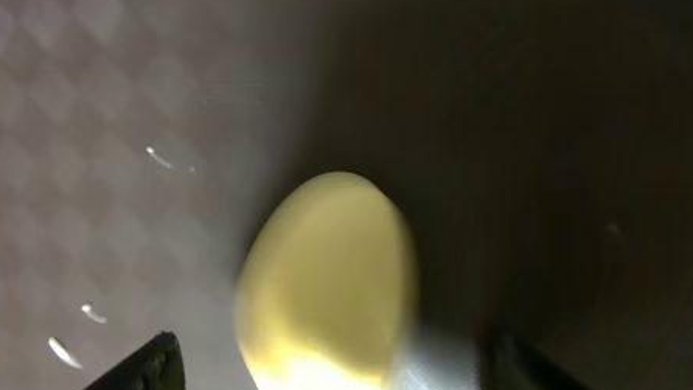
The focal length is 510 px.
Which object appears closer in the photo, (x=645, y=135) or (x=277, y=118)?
(x=645, y=135)

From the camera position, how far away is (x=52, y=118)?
12.3cm

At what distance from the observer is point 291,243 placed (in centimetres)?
10.0

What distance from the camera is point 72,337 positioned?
133 mm

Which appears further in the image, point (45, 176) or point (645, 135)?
point (45, 176)

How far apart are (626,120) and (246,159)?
7.1 centimetres

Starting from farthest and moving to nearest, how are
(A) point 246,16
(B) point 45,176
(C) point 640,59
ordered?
(B) point 45,176
(A) point 246,16
(C) point 640,59

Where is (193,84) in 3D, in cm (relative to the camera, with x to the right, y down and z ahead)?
(-3.3, -2.4, 10.8)

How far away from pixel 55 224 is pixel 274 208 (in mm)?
65

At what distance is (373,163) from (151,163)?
5.3 centimetres

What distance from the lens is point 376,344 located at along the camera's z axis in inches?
3.85

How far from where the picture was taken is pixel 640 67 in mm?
82

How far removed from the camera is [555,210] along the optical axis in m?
0.09

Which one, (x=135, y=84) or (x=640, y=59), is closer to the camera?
(x=640, y=59)

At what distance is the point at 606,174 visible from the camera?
8.5cm

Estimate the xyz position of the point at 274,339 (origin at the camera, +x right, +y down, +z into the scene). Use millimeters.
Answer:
(-15, 29, 103)

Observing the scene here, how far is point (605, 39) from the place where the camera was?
0.08 metres

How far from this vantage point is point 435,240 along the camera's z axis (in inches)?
3.80

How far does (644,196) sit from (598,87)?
0.02 meters

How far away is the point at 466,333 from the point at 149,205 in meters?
0.08

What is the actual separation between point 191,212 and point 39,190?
1.88 inches

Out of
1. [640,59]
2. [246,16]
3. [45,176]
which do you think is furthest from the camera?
[45,176]

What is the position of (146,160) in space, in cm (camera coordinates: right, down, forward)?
(-4.7, -0.8, 11.6)
